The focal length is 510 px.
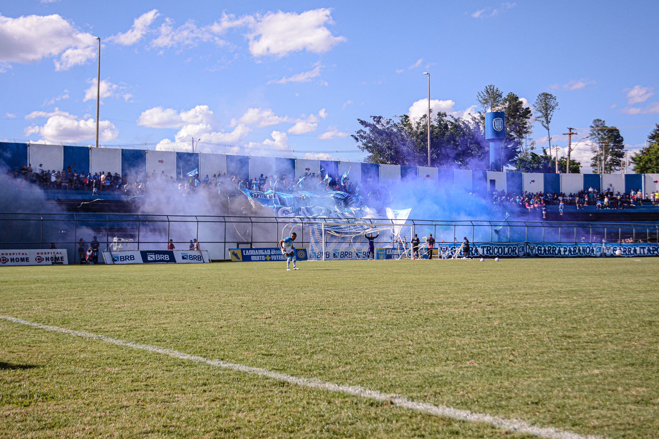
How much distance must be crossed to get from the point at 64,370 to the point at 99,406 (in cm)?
133

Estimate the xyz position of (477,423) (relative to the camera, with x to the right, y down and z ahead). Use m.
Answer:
(1.05, 1.45, 3.62)

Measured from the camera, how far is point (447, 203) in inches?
2158

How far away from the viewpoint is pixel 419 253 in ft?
126

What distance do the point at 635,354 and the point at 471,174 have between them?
5552 centimetres

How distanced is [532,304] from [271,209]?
3399 centimetres

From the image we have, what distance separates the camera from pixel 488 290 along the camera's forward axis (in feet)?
42.3

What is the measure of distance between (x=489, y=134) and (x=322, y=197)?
30.4 m

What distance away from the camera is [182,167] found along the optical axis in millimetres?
43875

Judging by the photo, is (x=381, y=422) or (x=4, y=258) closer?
(x=381, y=422)

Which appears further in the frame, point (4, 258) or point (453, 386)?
point (4, 258)

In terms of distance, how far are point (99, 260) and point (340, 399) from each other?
31.6m

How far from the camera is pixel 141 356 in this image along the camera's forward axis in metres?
5.70

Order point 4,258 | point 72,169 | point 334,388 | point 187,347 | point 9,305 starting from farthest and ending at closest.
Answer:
point 72,169
point 4,258
point 9,305
point 187,347
point 334,388

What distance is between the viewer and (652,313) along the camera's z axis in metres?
8.88

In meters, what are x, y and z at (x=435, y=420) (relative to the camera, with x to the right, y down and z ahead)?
(0.77, 1.46, 3.70)

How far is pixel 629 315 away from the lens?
8625 millimetres

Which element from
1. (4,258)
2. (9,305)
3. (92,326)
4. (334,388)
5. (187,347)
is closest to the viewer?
(334,388)

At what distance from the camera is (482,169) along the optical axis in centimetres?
7112

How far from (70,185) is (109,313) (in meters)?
32.2

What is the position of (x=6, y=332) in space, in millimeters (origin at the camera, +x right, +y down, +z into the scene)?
(-4527, 1590, 7129)

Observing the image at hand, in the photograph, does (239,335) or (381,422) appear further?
(239,335)

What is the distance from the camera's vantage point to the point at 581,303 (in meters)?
10.2
